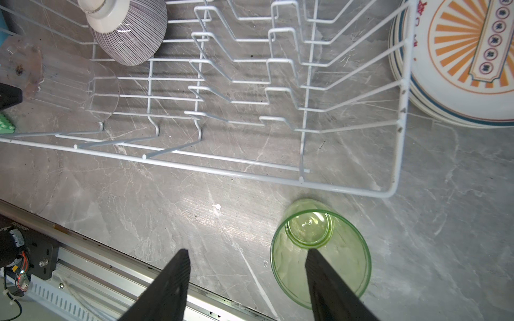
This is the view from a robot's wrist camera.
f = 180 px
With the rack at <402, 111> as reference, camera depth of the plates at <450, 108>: farther.
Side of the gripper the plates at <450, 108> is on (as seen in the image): right
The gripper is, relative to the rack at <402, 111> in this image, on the left.
